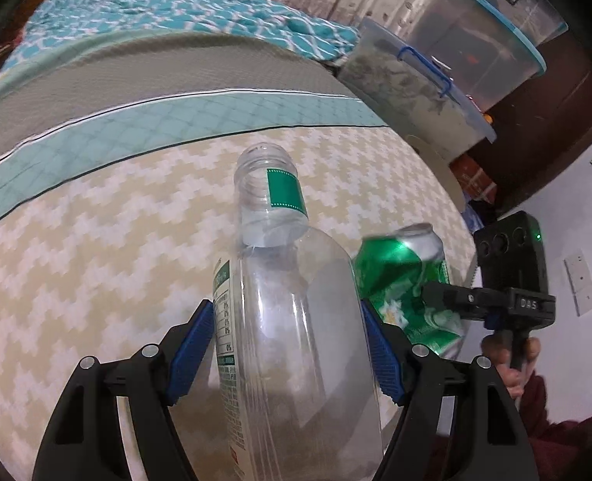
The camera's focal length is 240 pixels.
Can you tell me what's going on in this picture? A black gripper holds a clear plastic bottle above a patterned fabric surface, while another gripper, held by a person at the right, is at a crumpled green can.
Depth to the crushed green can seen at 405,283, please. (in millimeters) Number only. 139
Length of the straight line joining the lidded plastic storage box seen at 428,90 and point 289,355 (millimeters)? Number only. 641
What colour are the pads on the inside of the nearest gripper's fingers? Dark blue
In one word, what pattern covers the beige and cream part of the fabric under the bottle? Zigzag
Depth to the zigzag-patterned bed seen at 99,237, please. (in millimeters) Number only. 109
